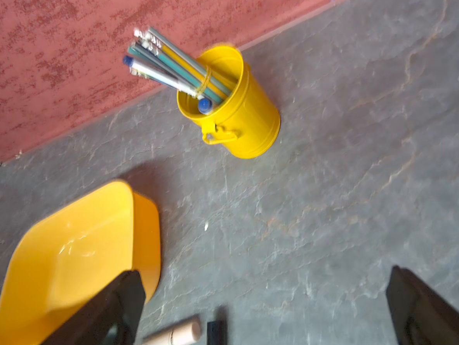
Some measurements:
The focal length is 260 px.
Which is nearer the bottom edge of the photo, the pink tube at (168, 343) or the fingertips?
The pink tube at (168, 343)

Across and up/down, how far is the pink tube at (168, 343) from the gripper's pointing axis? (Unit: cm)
Left: 10.7cm; down: 24.1cm

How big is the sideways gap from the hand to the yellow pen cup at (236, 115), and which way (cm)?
Left: 3.1cm

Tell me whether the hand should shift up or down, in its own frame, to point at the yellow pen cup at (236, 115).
Down

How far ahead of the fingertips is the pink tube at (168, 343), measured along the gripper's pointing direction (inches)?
4.1in

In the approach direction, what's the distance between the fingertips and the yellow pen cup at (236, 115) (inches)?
8.4in

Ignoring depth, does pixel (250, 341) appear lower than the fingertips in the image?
Yes

